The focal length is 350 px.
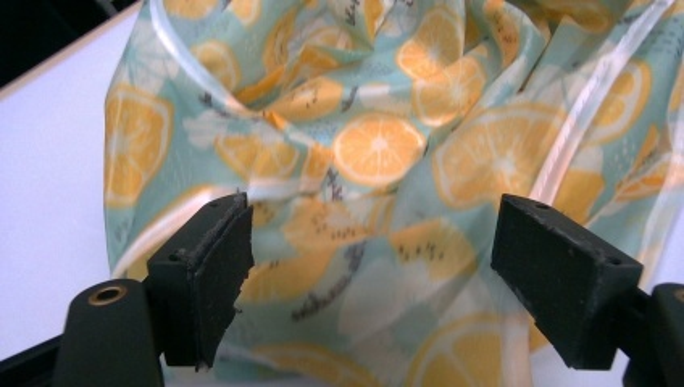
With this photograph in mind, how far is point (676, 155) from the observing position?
157mm

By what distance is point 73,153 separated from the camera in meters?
0.25

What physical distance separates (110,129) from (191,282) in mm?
107

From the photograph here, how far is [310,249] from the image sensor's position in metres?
0.11

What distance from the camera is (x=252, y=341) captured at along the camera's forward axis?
3.70 inches

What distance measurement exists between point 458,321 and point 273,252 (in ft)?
0.18

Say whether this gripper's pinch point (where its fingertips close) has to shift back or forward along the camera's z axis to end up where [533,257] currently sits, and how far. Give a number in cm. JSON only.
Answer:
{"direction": "back", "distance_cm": 3.8}

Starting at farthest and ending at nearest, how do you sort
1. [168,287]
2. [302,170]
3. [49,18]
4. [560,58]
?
[49,18] → [560,58] → [302,170] → [168,287]

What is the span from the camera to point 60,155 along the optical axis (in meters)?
0.25

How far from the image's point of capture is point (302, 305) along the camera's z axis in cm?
10.4

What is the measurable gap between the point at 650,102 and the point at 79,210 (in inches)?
11.41

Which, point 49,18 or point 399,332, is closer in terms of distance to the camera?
point 399,332

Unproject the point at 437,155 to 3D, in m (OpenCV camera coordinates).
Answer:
(0.036, -0.014, 0.132)

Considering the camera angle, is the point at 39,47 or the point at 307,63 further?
the point at 39,47

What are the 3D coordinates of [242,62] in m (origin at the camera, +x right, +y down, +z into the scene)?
(-0.050, -0.067, 0.177)

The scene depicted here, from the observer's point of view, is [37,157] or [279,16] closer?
[279,16]

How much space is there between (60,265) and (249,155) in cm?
15.7

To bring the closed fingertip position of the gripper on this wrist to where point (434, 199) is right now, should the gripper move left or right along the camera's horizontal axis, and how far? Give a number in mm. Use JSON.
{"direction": "right", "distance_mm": 23}

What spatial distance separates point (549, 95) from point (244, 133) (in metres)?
0.11

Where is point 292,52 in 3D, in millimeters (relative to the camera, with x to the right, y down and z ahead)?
(-30, -86, 211)

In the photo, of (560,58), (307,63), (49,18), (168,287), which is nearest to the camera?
(168,287)

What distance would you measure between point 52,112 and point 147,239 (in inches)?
10.38

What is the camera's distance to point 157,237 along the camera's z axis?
94mm

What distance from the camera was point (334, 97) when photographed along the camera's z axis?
0.648ft

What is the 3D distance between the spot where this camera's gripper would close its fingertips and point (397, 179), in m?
0.07

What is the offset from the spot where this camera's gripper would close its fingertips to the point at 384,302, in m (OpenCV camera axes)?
(0.003, 0.024, -0.012)

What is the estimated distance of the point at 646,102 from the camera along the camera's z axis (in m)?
0.12
